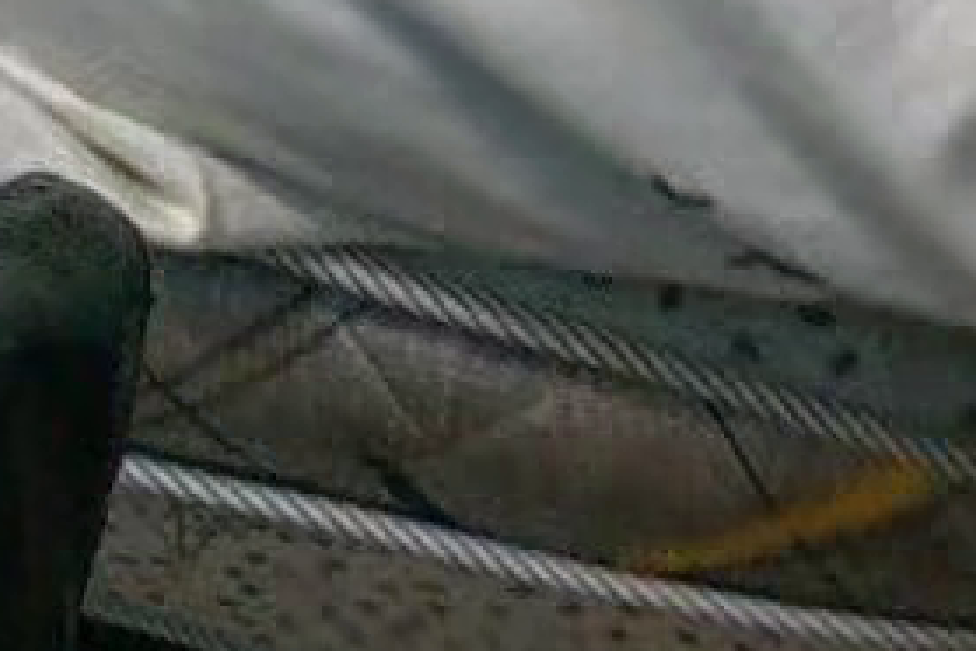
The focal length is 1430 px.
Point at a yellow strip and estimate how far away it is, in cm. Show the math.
Position in the image: (869, 502)
Edges: (660, 573), (928, 480)
Size in pixels = √((928 − 660)² + (573 − 480)²) = 284 px
Real size ≈ 6.5 cm
Depth = focal length × real size / size in pixels = 1430 × 6.5 / 284 = 32.7 cm
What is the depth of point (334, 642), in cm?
41.4
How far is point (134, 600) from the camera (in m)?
0.41
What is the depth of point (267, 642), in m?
0.43
